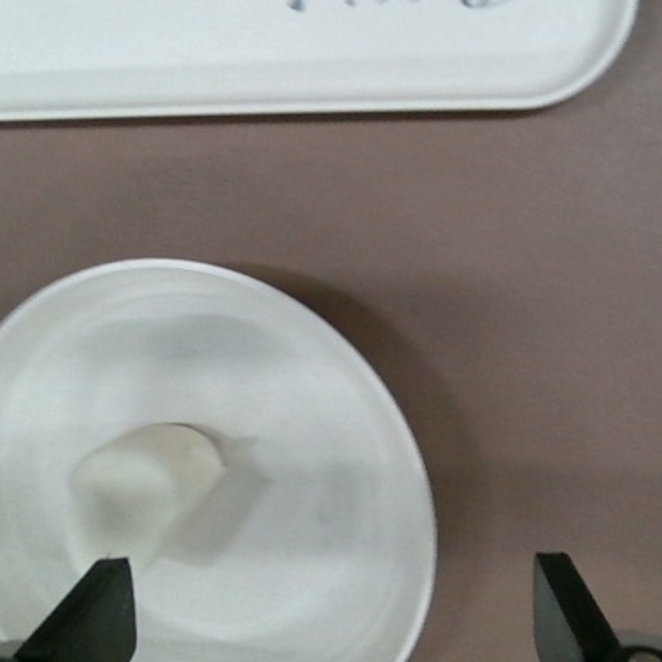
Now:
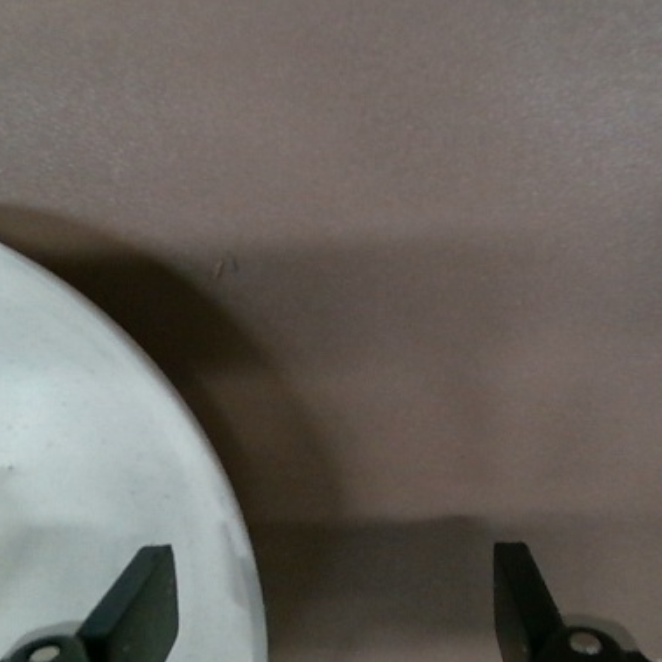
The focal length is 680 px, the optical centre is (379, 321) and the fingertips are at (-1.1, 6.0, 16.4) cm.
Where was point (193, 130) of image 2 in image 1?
[390, 221]
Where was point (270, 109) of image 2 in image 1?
[441, 211]
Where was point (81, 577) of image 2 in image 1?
[296, 513]
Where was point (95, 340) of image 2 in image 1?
[324, 356]
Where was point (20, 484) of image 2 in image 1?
[261, 448]
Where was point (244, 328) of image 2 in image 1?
[417, 349]
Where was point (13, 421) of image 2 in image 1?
[259, 406]
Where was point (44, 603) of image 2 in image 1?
[267, 530]
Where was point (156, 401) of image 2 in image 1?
[363, 397]
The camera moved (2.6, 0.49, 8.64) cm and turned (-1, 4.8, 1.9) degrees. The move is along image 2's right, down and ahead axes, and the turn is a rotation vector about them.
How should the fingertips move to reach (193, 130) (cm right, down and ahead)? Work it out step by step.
Same point in image 1: (390, 221)
Lens distortion: small
Without the rotation = (390, 221) rotated by (1, -4.8, -1.9) degrees = (329, 209)
Disparity in x = 329 − 193 = 136 px
Pixels from centre = 329 − 379 = -50 px
Depth = (focal length × move right − pixels from centre × move ahead) / disparity = (680 × 2.6 − (-50) × 8.64) / 136 = (1768 − (-432)) / 136 = 2200 / 136 = 16.2 cm
Right of the camera = (x − centre x) × depth / focal length = (193 − 379) × 16.2 / 680 = -4.4 cm
Down from the camera = (y − centre y) × depth / focal length = (130 − 321) × 16.2 / 680 = -4.6 cm
From the fingertips = (right, down, depth) − fingertips = (-4.4, -4.6, 16.2) − (-1.1, 6.0, 16.4) = (-3.3, -10.6, -0.2) cm
Between the fingers? no
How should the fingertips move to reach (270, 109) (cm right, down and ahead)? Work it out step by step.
Same point in image 1: (441, 211)
Lens distortion: small
Without the rotation = (441, 211) rotated by (1, -4.8, -1.9) degrees = (380, 198)
Disparity in x = 380 − 270 = 110 px
Pixels from centre = 380 − 379 = 1 px
Depth = (focal length × move right − pixels from centre × move ahead) / disparity = (680 × 2.6 − 1 × 8.64) / 110 = (1768 − 8.64) / 110 = 1759.36 / 110 = 16.0 cm
Right of the camera = (x − centre x) × depth / focal length = (270 − 379) × 16.0 / 680 = -2.6 cm
Down from the camera = (y − centre y) × depth / focal length = (109 − 321) × 16.0 / 680 = -5.0 cm
From the fingertips = (right, down, depth) − fingertips = (-2.6, -5.0, 16.0) − (-1.1, 6.0, 16.4) = (-1.5, -11.0, -0.4) cm
Between the fingers? no
